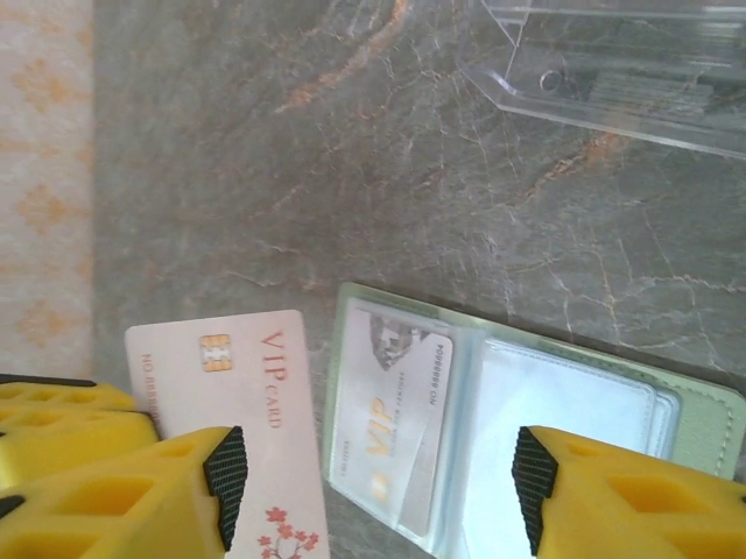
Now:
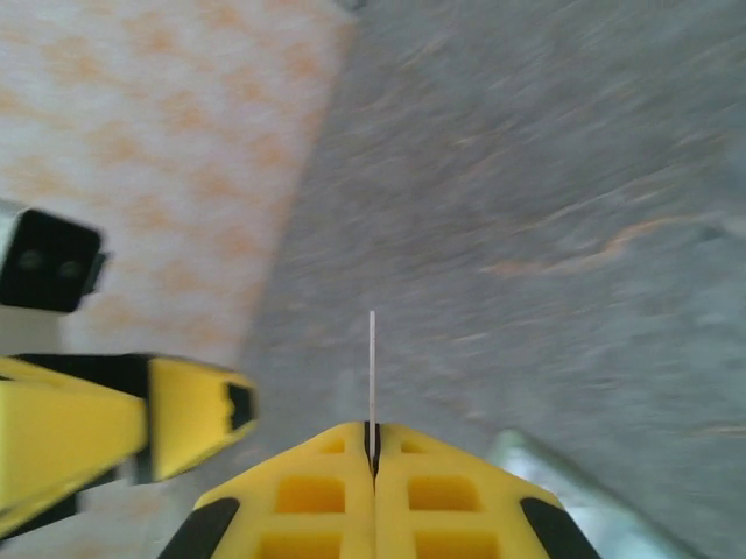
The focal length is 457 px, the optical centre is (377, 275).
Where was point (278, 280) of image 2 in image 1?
[102, 232]
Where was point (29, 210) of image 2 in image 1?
moved
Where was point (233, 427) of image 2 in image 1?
moved
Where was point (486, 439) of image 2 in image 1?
[330, 304]
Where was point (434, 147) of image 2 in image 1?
out of view
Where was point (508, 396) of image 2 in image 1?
[339, 244]
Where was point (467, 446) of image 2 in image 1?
[315, 322]
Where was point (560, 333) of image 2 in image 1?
[371, 142]
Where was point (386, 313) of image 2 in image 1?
[205, 213]
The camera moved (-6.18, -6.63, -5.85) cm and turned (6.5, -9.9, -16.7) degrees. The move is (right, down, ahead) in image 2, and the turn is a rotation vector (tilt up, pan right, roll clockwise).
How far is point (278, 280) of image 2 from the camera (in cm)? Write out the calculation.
Same point in image 1: (102, 232)
Lens distortion: small
Corrected for the turn = (102, 232) rotated by (-6.5, 9.9, 16.7) degrees = (216, 225)
Shift in x = 216 − 278 = -62 px
Pixels from centre = 216 − 377 = -161 px
Depth = (focal length × move right − pixels from centre × move ahead) / shift = (457 × (-6.18) − (-161) × (-5.85)) / (-62) = (-2824.26 − 941.85) / (-62) = -3766.11 / (-62) = 60.7 cm
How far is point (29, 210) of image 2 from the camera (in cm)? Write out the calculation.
Same point in image 1: it moved, so can't triangulate
Depth ≈ 18.6 cm
